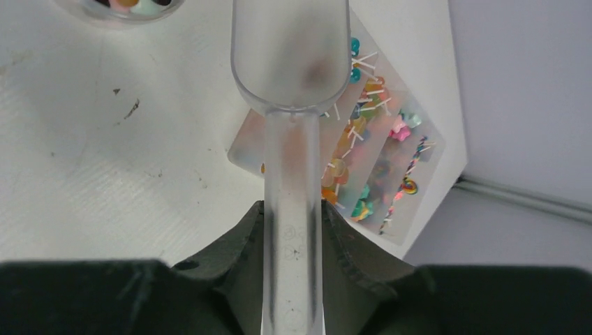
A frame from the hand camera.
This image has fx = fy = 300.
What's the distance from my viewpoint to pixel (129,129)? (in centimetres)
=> 22.7 centimetres.
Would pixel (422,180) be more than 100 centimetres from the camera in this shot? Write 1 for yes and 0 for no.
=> 0
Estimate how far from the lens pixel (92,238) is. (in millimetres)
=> 227 millimetres.
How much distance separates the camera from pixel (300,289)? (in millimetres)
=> 116 millimetres.
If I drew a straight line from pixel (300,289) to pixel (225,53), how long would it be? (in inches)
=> 8.6 inches.
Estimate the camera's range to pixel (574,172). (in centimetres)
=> 51.5 centimetres.
